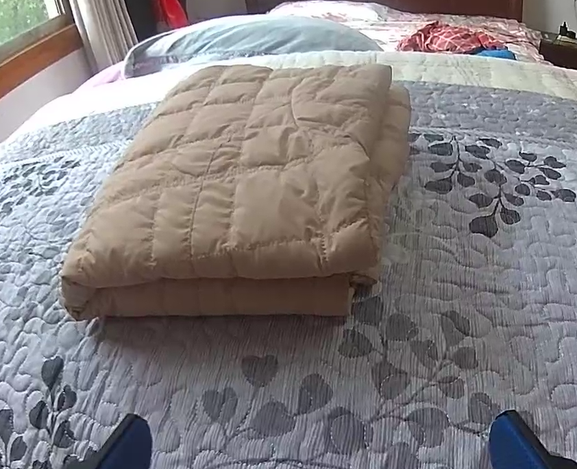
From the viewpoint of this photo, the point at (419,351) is 244 mm away.
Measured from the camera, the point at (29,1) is 1564 mm away.
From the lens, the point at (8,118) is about 1459 mm away.
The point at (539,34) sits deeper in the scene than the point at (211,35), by 1036 mm.
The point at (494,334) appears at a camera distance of 243 mm.
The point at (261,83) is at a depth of 415 mm.
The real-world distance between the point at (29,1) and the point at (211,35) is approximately 1313 mm.
